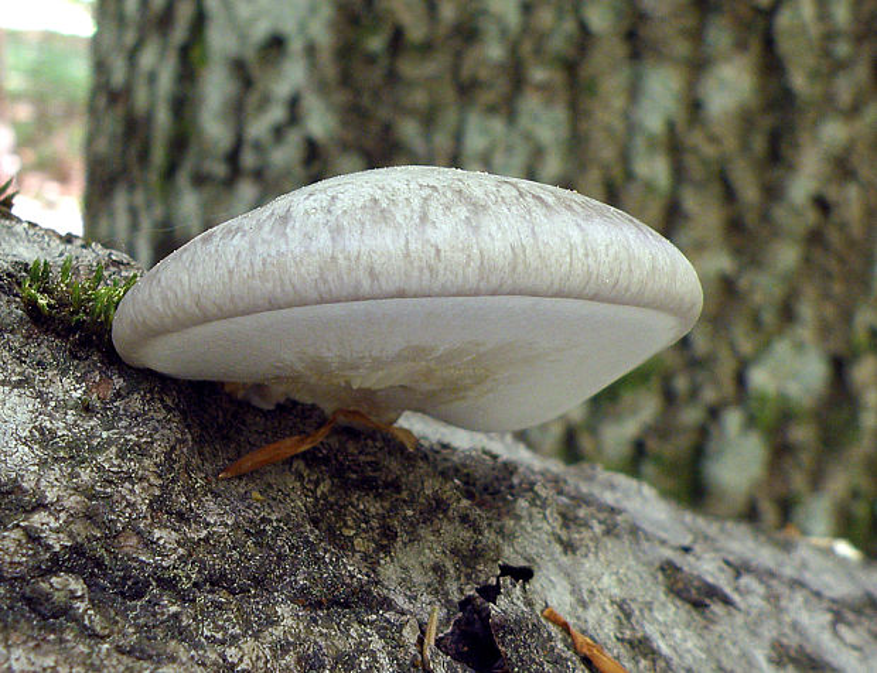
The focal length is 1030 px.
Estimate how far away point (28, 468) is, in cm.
15.7
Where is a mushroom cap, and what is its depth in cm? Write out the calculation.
Location: (415, 297)
Edge pixels: (118, 310), (699, 293)
Span in pixels = sqrt((699 - 118)^2 + (310 - 293)^2) = 581 px
Actual span: about 8.8 cm
Depth = focal length * actual span / span in pixels = 1030 * 8.8 / 581 = 15.6 cm
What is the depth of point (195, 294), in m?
0.150
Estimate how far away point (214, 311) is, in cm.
15.0
